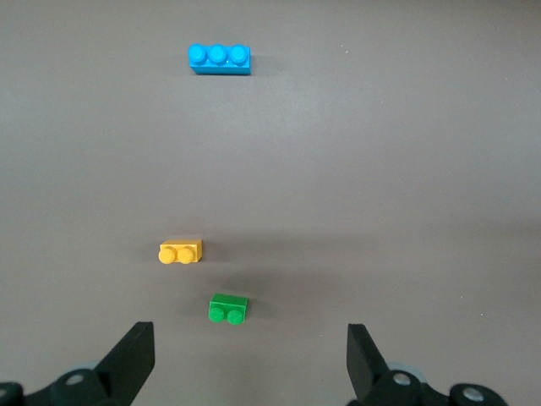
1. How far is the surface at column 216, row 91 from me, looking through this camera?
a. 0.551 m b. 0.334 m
a.
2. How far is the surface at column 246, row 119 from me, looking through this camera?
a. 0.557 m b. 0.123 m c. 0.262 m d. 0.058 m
a.
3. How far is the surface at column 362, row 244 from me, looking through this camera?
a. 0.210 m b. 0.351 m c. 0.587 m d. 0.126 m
c.
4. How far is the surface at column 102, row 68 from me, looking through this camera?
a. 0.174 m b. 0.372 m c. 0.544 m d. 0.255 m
c.
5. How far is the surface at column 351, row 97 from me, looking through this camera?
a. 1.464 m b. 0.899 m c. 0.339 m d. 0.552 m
d.
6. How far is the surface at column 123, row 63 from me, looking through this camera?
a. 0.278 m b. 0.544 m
b.
